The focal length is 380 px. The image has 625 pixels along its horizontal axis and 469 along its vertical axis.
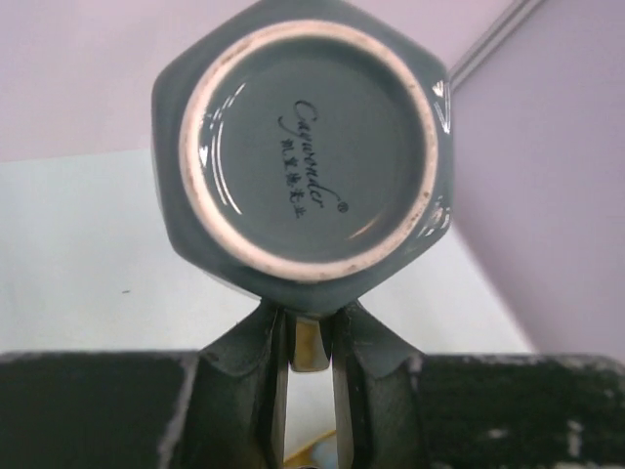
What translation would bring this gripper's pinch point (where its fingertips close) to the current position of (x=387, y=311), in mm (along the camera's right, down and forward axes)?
(108, 92, 419)

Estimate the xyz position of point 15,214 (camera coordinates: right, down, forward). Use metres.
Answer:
(-0.312, -0.024, 0.392)

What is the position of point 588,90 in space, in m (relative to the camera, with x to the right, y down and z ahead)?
(0.425, -0.229, 0.588)

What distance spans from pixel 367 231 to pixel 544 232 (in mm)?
735

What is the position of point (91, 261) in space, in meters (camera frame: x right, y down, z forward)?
(-0.241, 0.026, 0.406)

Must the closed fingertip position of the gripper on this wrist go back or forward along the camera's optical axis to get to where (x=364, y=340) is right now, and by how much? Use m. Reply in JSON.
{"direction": "back", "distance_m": 0.065}

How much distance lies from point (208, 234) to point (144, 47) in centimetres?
38.0

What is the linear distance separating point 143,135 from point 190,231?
463 mm

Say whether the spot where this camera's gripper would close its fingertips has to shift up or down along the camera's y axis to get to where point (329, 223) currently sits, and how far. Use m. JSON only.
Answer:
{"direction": "up", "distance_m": 0.020}

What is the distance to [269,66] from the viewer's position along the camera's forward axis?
2.61 inches

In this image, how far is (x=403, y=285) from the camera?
60.8cm

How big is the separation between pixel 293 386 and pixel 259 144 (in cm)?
42.5

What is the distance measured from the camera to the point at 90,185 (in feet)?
1.46

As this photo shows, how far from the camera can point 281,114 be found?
68 millimetres

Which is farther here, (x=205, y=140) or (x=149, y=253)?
(x=149, y=253)

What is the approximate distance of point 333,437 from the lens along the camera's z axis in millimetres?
416

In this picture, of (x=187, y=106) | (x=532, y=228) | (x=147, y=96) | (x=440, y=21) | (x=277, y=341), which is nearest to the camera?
(x=187, y=106)

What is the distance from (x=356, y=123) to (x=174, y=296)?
408 millimetres

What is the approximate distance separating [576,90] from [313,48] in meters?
0.71

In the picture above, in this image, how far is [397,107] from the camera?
0.07 m

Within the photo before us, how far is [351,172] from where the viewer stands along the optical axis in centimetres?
7.1

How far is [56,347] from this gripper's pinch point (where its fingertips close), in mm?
331

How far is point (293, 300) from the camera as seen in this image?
78 millimetres

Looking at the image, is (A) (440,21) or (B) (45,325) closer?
(B) (45,325)

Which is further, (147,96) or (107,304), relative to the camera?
(147,96)

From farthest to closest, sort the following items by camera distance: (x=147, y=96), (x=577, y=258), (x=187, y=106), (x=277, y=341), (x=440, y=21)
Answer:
(x=577, y=258) > (x=440, y=21) > (x=147, y=96) > (x=277, y=341) > (x=187, y=106)

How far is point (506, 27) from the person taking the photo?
25.01 inches
